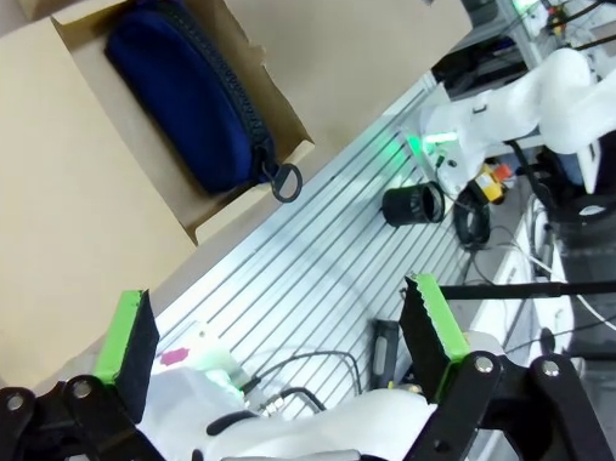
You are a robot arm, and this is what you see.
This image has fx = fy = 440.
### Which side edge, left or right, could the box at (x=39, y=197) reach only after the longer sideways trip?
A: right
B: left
A

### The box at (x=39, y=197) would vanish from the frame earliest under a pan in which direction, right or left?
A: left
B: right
B

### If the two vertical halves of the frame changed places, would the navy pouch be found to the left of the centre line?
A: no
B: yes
A

